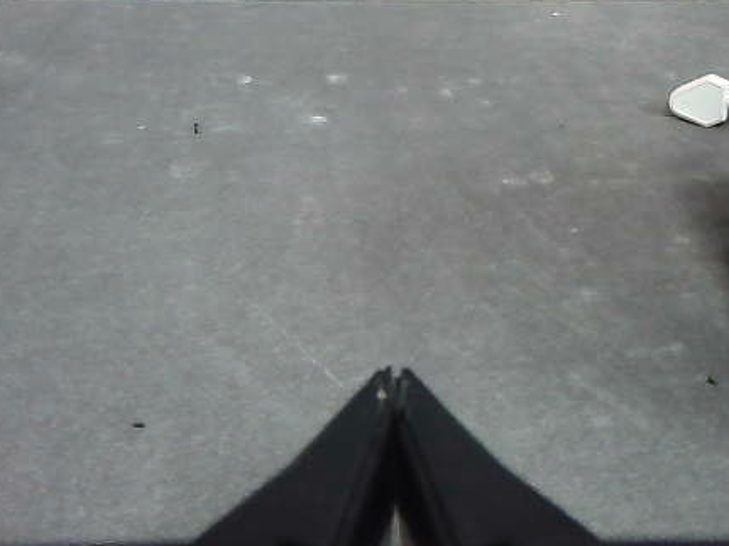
Question: what depth is pixel column 623, row 237 at
Give it in inches.
Answer: 15.3 inches.

Question: Check: pixel column 438, row 526 nearer than 8 inches to camera? Write 1 for yes and 0 for no.
Answer: 1

Question: distance from camera to pixel column 626, row 477? Give it in inches.
Answer: 10.4 inches.

Question: Report the depth difference of pixel column 139, row 323 with respect to pixel column 599, row 501. Give it in inches.
Answer: 2.7 inches.

Question: In this picture, how far from the camera is pixel column 264, row 509? Give it in inches.
Answer: 3.4 inches.

Question: At what distance from the camera does pixel column 677, row 9 appear? Give it in inches.
Answer: 27.8 inches.

